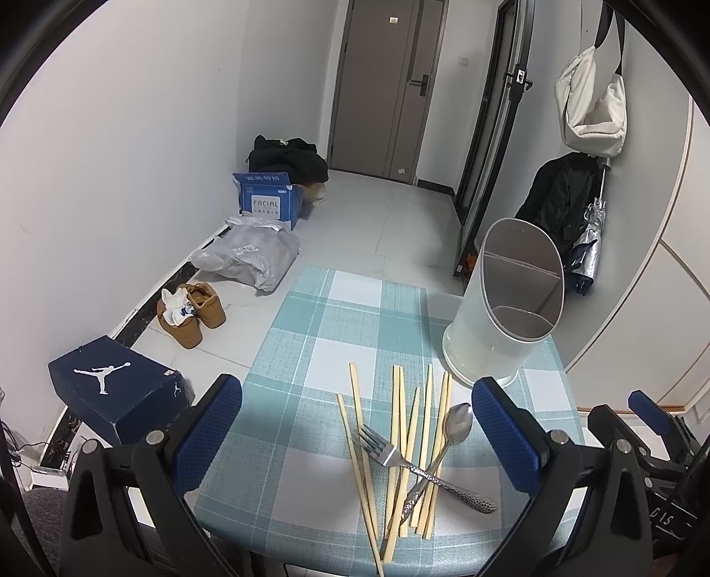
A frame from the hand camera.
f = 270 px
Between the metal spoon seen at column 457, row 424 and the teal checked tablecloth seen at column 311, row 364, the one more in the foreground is the metal spoon.
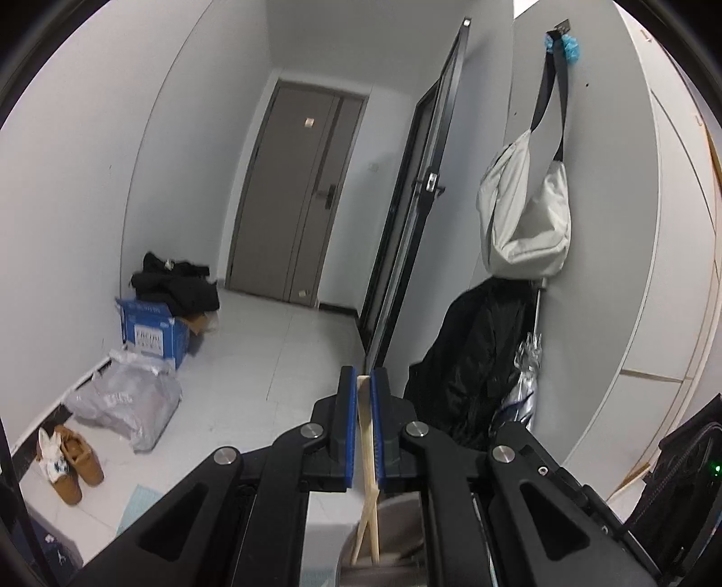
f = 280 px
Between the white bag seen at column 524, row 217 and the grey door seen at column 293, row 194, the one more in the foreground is the white bag.
